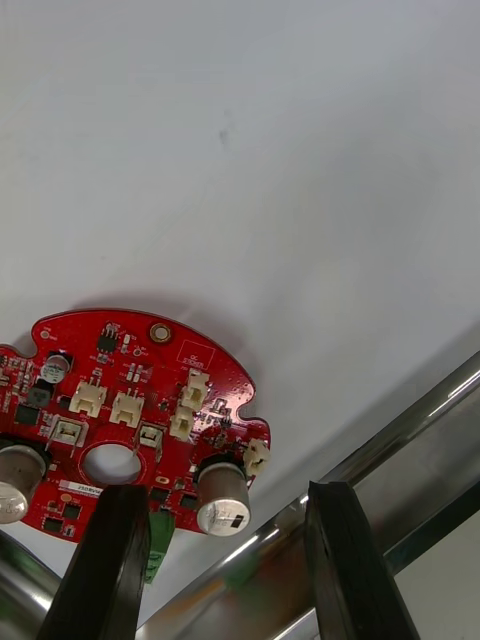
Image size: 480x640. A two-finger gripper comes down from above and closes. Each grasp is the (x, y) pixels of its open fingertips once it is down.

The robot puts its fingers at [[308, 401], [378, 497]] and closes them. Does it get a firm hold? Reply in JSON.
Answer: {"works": false, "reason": "misses"}

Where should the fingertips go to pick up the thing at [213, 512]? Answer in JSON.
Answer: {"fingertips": [[188, 445], [270, 504]]}

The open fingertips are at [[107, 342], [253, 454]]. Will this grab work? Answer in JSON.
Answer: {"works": false, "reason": "blocked"}

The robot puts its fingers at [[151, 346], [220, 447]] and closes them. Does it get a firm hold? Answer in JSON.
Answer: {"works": false, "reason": "slips"}

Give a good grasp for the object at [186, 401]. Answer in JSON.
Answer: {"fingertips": [[120, 382], [252, 417]]}

